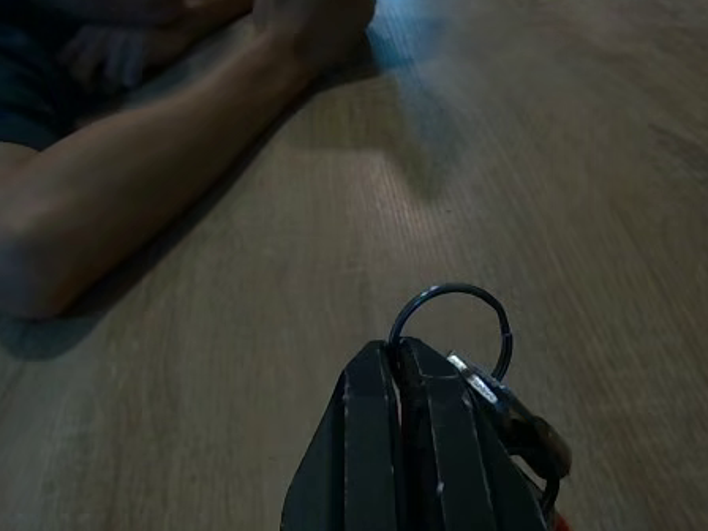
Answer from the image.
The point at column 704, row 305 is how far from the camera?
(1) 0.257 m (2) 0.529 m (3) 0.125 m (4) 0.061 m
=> (1)
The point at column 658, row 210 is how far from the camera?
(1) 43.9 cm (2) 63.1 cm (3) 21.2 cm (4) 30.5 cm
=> (4)
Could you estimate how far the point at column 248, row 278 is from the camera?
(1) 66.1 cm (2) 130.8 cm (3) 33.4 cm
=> (3)
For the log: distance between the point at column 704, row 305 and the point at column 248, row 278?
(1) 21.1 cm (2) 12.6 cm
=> (1)
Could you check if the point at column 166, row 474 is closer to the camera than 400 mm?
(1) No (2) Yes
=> (2)
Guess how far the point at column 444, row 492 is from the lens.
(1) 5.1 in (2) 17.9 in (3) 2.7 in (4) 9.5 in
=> (3)
